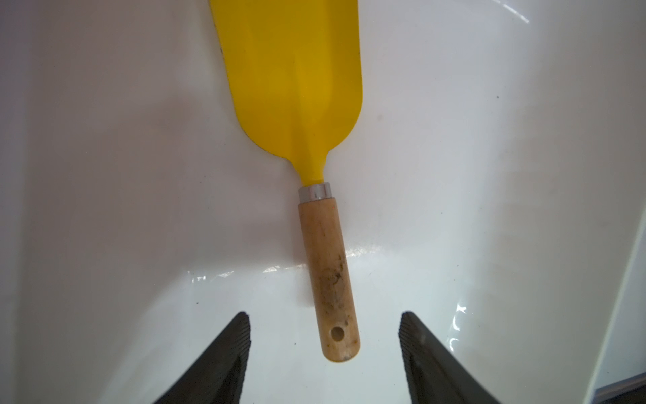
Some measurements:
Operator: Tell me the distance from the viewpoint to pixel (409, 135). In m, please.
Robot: Roughly 0.145 meters from the viewpoint.
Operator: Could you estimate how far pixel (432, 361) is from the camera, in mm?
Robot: Estimated at 69 millimeters.
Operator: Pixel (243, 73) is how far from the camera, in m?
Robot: Estimated at 0.107 meters.
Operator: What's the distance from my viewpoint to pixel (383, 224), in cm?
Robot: Depth: 15.1 centimeters.
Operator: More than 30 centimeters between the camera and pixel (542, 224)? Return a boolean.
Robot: false
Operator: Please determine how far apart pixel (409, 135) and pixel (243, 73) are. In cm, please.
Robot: Approximately 10.2 centimeters.
